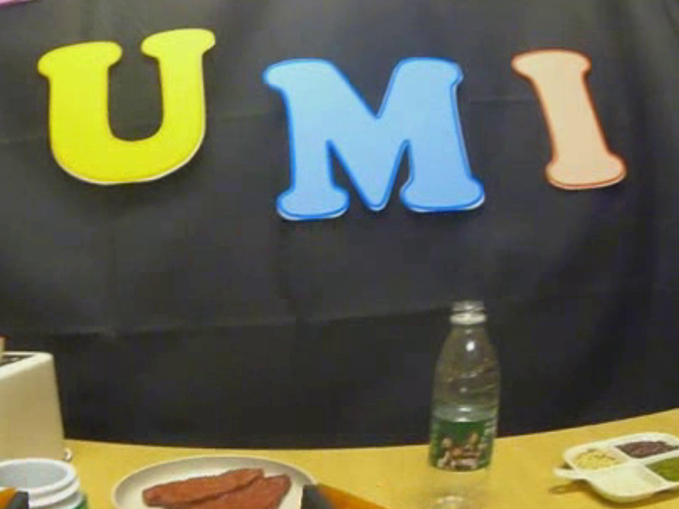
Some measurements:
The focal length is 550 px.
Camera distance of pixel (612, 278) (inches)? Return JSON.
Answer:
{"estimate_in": 32.1}
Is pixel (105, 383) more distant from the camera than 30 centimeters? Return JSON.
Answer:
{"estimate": true}
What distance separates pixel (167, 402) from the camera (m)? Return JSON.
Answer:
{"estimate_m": 0.739}
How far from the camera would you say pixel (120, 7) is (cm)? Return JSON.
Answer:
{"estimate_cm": 79.1}
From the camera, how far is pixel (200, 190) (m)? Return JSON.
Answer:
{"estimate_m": 0.773}
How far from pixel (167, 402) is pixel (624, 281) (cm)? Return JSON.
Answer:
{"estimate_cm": 74.6}
